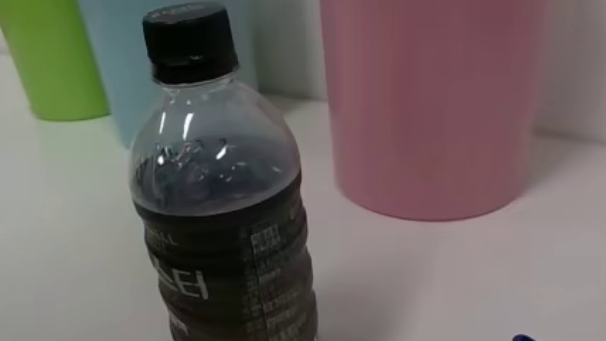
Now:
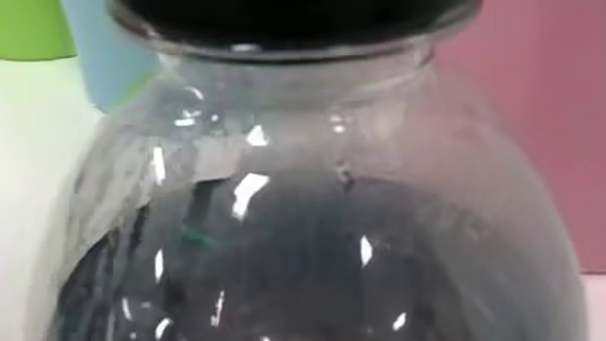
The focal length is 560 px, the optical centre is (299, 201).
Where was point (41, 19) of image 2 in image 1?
[84, 89]
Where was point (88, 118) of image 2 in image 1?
[121, 155]
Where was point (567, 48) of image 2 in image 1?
[397, 82]
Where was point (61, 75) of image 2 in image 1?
[99, 128]
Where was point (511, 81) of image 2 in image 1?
[373, 103]
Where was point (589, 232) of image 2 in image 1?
[438, 193]
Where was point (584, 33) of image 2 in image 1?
[403, 73]
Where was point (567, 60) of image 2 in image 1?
[398, 88]
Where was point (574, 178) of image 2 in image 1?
[419, 159]
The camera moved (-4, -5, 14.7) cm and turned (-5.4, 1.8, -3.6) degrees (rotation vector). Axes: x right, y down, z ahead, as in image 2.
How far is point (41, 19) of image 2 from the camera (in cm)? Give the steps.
Same point in image 1: (84, 89)
Lens distortion: small
With the camera's turn undone = (84, 89) rotated by (5.4, -1.8, 3.6) degrees = (67, 17)
Parallax in x = 67 - 41 = 26 px
Pixels from centre = 67 - 299 = -232 px
Depth = (focal length * move right - pixels from centre * move ahead) / parallax = (560 * (-4) - (-232) * 14.7) / 26 = (-2240 - (-3410.4)) / 26 = 1170.4 / 26 = 45.0 cm
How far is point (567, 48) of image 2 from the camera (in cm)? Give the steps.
Same point in image 1: (397, 82)
Lens distortion: small
With the camera's turn undone = (397, 82) rotated by (5.4, -1.8, 3.6) degrees = (390, 32)
Parallax in x = 390 - 567 = -177 px
Pixels from centre = 390 - 299 = 91 px
Depth = (focal length * move right - pixels from centre * move ahead) / parallax = (560 * (-4) - 91 * 14.7) / (-177) = (-2240 - 1337.7) / (-177) = -3577.7 / (-177) = 20.2 cm
